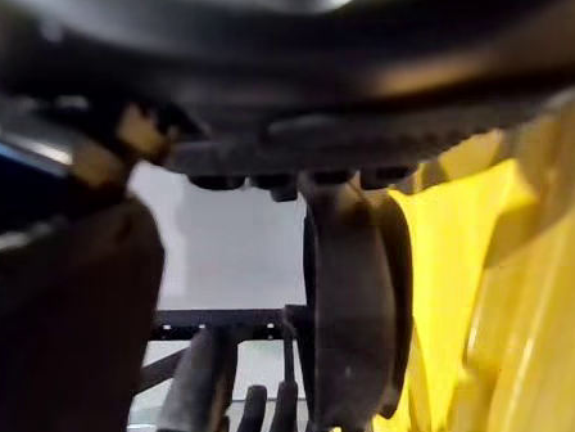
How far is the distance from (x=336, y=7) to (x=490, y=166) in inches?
3.54

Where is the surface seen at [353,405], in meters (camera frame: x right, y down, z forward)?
(0.024, 0.068, 0.135)

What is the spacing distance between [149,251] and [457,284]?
0.351 feet

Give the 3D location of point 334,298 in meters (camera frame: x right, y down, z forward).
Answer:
(0.015, 0.027, 0.123)

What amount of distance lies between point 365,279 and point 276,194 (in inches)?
1.66

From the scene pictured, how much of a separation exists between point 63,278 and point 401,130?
5.1 centimetres

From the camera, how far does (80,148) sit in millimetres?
52

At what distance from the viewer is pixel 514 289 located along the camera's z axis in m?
0.11

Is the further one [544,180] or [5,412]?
[544,180]

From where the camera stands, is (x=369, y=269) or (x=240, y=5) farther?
(x=369, y=269)

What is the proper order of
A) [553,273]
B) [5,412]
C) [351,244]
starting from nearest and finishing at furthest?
1. [5,412]
2. [553,273]
3. [351,244]

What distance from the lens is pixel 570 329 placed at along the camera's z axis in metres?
0.10

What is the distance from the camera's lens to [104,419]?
59 mm

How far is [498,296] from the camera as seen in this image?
116 millimetres

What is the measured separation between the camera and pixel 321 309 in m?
0.12

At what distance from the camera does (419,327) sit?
158 mm

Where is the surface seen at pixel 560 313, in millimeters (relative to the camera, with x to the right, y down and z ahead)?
(66, 24, 96)

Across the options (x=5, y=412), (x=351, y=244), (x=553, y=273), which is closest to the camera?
(x=5, y=412)

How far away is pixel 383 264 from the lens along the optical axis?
0.418ft

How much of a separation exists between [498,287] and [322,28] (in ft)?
0.32

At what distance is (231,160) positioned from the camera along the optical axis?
0.07m

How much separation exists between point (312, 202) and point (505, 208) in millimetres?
53
